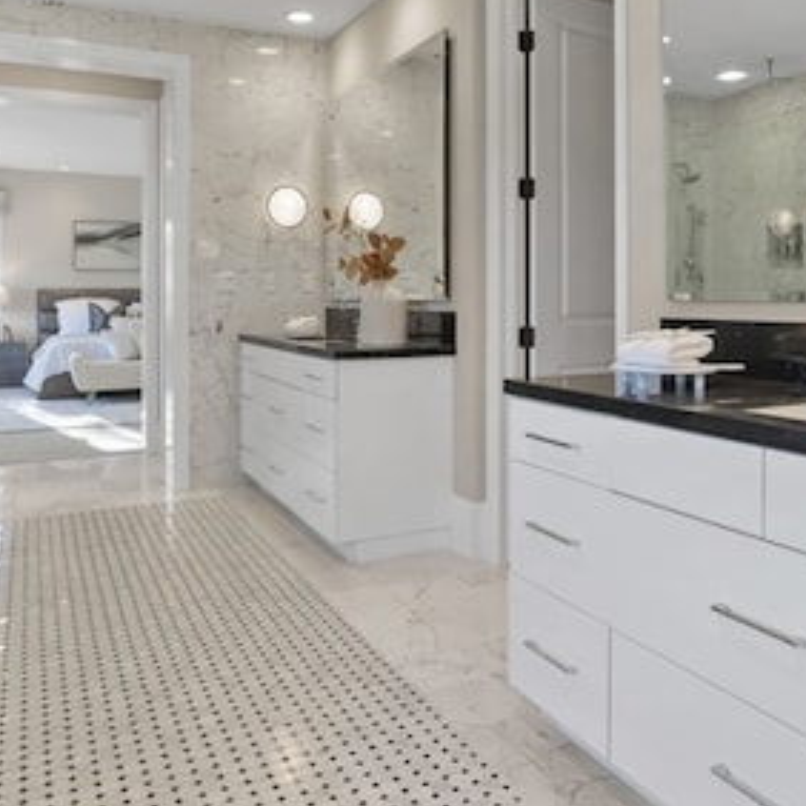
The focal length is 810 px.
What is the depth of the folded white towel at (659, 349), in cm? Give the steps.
Endpoints: (616, 351), (713, 347)
Real size: about 22.7 cm
Apparent size = sqrt((713 - 616)^2 + (351 - 347)^2) = 97 px
Distance = focal length * real size / apparent size = 810 * 22.7 / 97 = 189.6 cm
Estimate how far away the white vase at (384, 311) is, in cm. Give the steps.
Endpoints: (381, 282), (381, 348)
Real size: about 29.9 cm
Apparent size = 348 - 282 = 66 px
Distance = focal length * real size / apparent size = 810 * 29.9 / 66 = 367.0 cm
